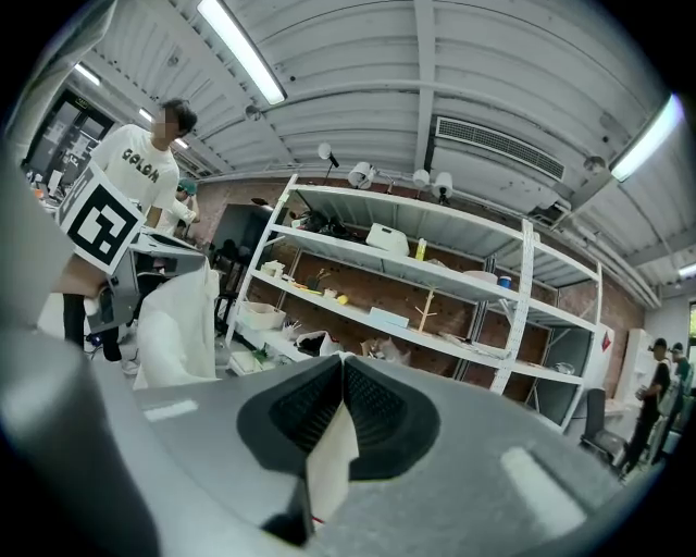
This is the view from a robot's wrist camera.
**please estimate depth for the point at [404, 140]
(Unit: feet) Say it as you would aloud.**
Five feet

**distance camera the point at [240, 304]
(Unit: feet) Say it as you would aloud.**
Four feet

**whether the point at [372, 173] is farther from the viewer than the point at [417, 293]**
No

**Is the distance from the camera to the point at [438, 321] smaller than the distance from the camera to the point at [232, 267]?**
Yes

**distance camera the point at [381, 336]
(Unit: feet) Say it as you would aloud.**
Five feet

